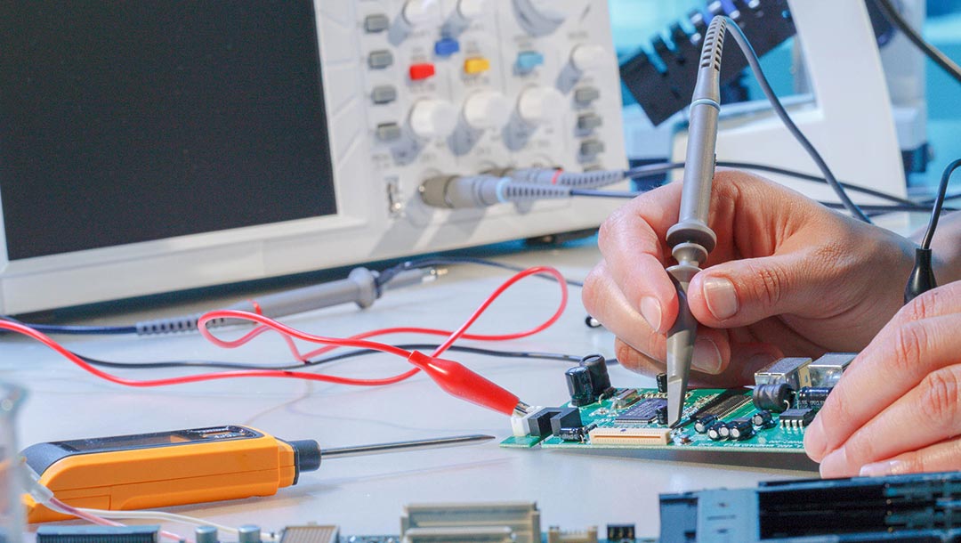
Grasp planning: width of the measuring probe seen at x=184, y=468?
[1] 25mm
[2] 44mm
[1] 25mm
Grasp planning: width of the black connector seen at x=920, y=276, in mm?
10mm.
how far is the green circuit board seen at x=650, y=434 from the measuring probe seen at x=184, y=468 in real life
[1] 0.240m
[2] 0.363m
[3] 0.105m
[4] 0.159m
[4] 0.159m
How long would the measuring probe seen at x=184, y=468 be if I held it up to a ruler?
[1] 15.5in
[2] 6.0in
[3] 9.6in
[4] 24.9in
[2] 6.0in
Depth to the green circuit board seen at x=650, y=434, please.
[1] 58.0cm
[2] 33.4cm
[1] 58.0cm
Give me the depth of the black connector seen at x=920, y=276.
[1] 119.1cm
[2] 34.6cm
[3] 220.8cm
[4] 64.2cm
[4] 64.2cm
